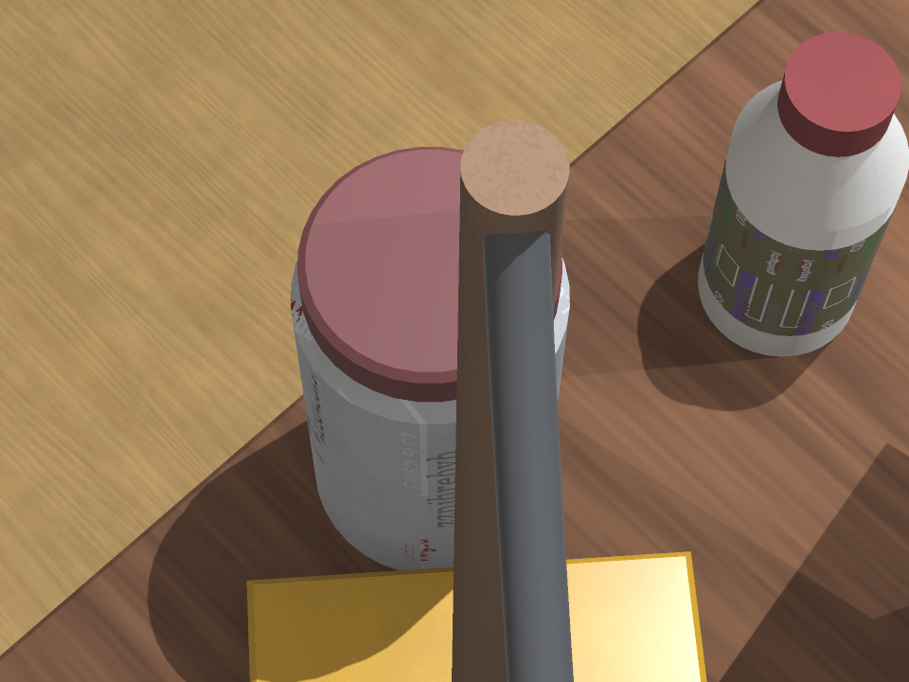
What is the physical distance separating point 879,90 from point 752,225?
0.187 feet

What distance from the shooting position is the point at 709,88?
2.252 ft

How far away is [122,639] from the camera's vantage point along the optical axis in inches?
23.96

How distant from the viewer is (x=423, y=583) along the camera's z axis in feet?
1.970

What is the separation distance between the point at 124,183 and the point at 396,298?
1.027 metres

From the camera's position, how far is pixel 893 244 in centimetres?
66.3

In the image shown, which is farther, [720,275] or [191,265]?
[191,265]

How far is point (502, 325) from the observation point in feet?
1.052

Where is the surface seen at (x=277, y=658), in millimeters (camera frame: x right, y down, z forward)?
(-49, 88, 591)

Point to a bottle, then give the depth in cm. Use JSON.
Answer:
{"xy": [805, 198], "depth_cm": 56.7}

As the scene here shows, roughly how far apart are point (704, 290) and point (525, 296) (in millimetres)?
334

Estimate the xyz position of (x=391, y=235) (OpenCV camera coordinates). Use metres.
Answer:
(-0.015, -0.025, 0.508)

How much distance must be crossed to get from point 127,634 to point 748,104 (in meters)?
0.230

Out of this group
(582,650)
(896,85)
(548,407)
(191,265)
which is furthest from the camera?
(191,265)

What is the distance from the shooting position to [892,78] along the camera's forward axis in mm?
550

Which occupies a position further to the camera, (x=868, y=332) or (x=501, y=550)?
(x=868, y=332)

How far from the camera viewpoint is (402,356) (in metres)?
0.494

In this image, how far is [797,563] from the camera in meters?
0.619
